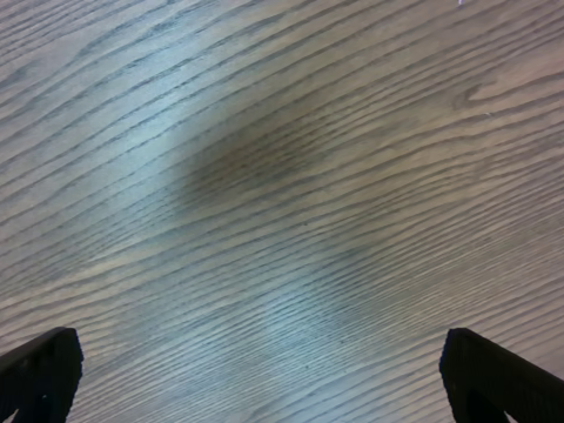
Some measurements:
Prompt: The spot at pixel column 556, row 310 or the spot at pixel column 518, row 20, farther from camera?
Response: spot at pixel column 556, row 310

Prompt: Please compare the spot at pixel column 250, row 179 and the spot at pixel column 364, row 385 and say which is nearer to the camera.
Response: spot at pixel column 250, row 179

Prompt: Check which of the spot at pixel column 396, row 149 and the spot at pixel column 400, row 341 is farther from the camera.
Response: spot at pixel column 400, row 341

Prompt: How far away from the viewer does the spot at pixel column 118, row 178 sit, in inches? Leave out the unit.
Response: 9.0

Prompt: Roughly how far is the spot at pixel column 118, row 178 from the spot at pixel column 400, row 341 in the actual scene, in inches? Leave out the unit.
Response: 9.3

